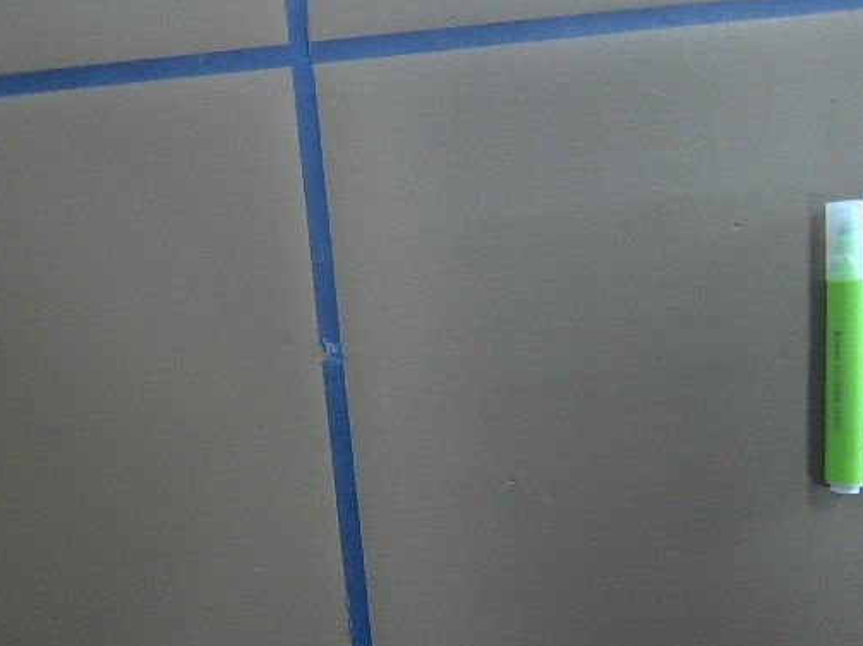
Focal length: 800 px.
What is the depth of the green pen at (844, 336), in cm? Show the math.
Real size ≈ 13.5 cm
Opposite edges: (844, 201), (844, 492)
Apparent size = 492 - 201 = 291 px
Distance from the camera = focal length · real size / apparent size = 800 · 13.5 / 291 = 37.1 cm
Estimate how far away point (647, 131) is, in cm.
36.3
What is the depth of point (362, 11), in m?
0.359
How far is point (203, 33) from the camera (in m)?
0.360
